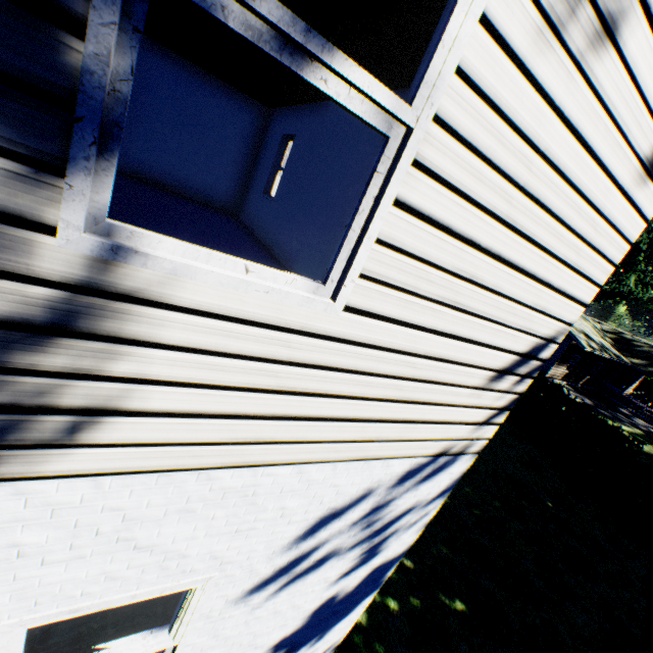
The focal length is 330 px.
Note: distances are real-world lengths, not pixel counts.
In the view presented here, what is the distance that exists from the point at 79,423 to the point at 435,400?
77.1 inches

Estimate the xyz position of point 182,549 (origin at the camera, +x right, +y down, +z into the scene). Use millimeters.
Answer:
(-825, 1274, 1866)

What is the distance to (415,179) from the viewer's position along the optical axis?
135cm

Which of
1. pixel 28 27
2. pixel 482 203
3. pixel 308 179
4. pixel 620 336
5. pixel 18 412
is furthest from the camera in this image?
pixel 620 336

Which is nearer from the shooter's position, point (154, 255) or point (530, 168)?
point (154, 255)

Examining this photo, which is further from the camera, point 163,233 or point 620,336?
point 620,336

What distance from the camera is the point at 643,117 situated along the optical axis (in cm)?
175

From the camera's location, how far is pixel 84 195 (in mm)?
923

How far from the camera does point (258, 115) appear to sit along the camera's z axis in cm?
957

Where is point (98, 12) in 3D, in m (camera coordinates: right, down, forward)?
(-0.54, -0.74, 0.77)

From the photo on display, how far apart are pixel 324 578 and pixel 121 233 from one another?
3.16 meters

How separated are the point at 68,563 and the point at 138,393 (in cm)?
104

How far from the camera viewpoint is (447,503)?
25.3 ft

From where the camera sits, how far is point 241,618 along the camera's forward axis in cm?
257

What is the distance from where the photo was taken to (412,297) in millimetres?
1674

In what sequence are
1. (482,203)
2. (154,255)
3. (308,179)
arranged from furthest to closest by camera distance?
(308,179)
(482,203)
(154,255)

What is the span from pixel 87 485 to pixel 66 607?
2.92 ft

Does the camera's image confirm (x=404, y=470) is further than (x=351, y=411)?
Yes

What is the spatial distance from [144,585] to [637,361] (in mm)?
39308

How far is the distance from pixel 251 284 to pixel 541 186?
1557 millimetres

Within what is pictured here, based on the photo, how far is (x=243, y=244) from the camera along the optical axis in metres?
6.96

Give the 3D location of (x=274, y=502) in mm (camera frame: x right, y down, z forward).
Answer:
(-319, 1091, 2023)

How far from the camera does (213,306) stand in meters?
1.25
